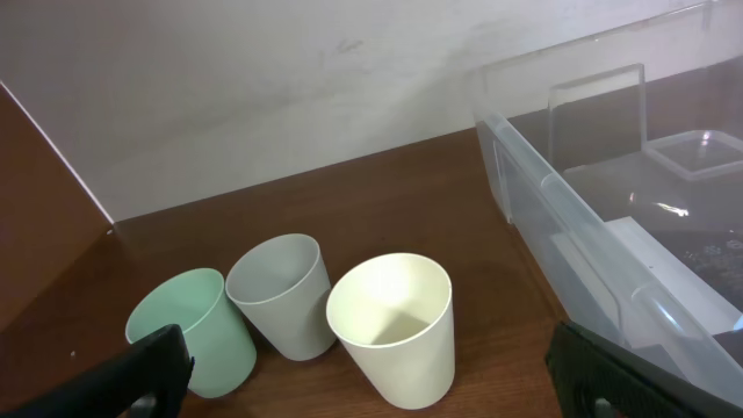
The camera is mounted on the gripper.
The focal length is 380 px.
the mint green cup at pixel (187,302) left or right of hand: left
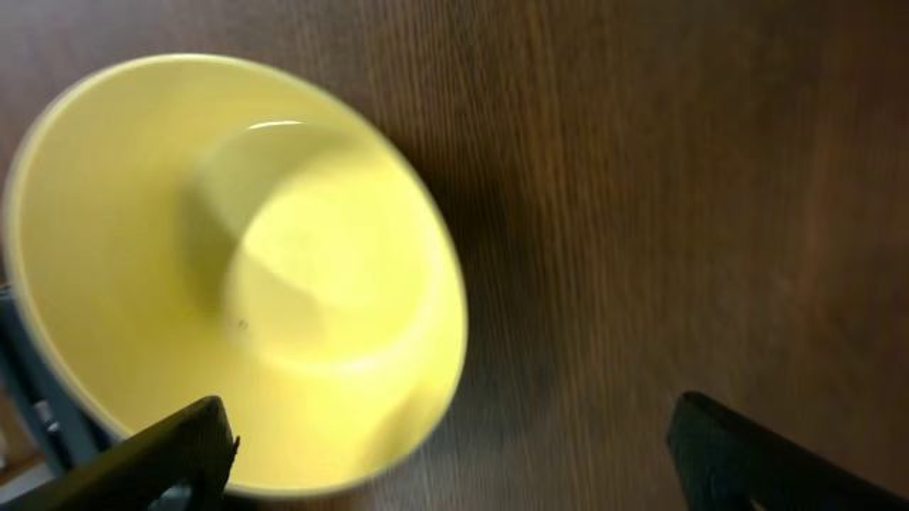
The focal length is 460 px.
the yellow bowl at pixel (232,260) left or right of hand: left
